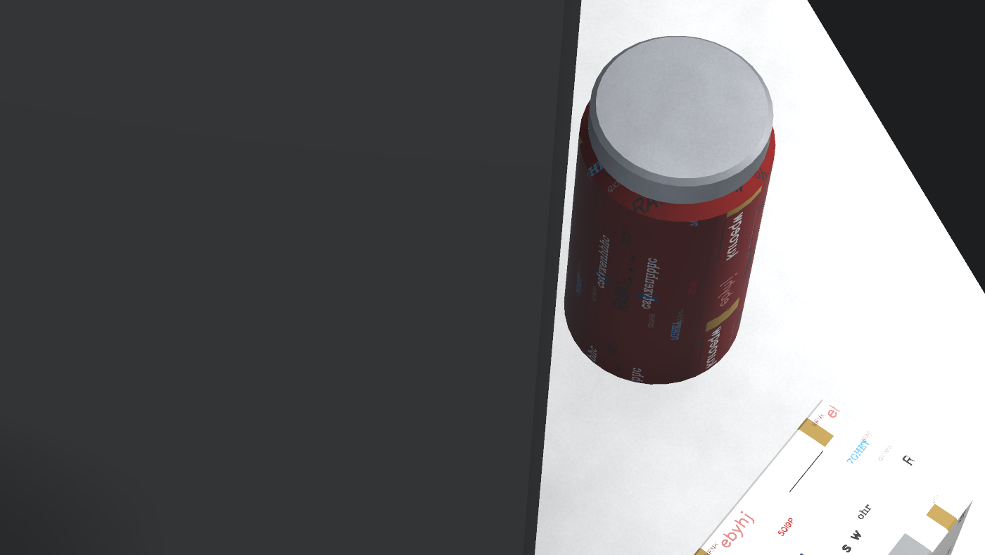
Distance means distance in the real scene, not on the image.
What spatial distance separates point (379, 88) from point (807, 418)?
408mm

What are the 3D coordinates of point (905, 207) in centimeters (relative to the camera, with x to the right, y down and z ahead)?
(16.8, -2.8, 104.9)

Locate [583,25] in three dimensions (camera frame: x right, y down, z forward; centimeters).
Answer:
(3.9, -10.7, 109.4)

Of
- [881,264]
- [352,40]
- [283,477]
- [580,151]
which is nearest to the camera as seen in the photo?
[352,40]

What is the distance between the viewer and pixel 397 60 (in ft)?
1.75

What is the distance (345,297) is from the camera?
0.61 metres

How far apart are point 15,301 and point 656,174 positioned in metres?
0.31

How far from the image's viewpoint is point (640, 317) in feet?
3.13

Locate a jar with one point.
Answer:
(667, 208)

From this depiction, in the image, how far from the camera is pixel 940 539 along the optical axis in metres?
0.89

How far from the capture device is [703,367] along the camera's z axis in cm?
99.6

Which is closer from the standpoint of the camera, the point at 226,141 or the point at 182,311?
the point at 226,141

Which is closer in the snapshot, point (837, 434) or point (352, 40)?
point (352, 40)

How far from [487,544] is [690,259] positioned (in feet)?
0.73

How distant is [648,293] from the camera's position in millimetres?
940

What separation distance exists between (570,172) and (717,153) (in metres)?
0.17

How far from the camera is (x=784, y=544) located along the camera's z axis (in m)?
0.89

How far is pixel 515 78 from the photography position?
0.54m
